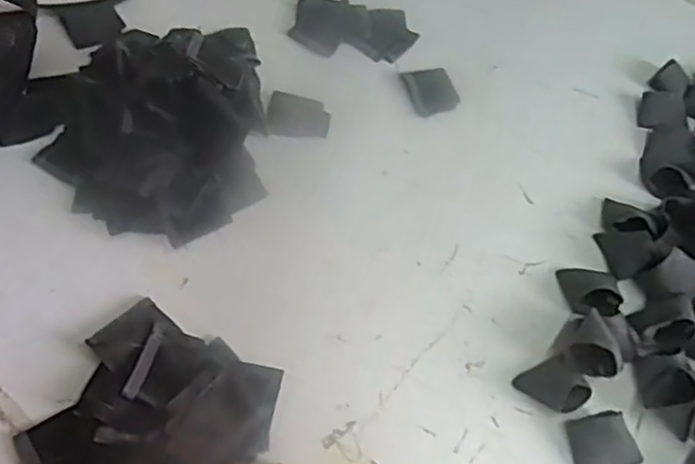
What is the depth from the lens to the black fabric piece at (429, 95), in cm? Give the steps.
Opposite edges: (422, 70), (440, 113)
Real size parallel to the image plane ~ 4.4 cm
Size in the image = sqrt((440 - 422)**2 + (113 - 70)**2) = 47 px
Focal length ~ 680 px
Distance from the camera = focal length * real size / size in the image = 680 * 4.4 / 47 = 63.7 cm
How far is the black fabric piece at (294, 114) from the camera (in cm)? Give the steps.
Opposite edges: (266, 116), (330, 116)
Real size parallel to the image plane ~ 5.7 cm
Size in the image = 330 - 266 = 64 px
Distance from the camera = focal length * real size / size in the image = 680 * 5.7 / 64 = 60.6 cm
